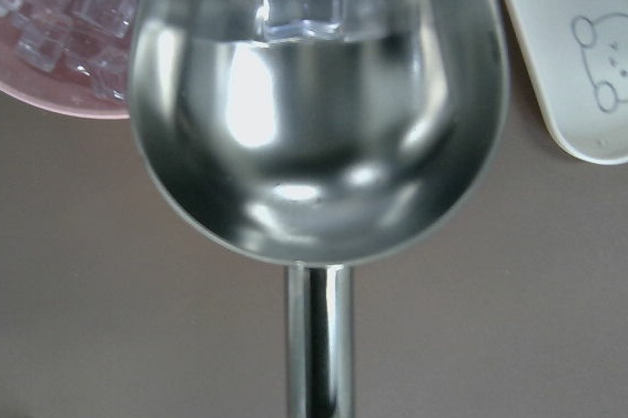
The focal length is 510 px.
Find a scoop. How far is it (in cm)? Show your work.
Position in the image: (313, 154)
Opposite edges: (163, 192), (466, 192)
Size in the image = 466 - 163 = 303 px
Actual size ≈ 7.3 cm
Distance = focal length * actual size / size in the image = 510 * 7.3 / 303 = 12.3 cm
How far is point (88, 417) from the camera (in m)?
0.312
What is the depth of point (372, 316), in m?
0.304
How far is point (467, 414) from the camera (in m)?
0.300
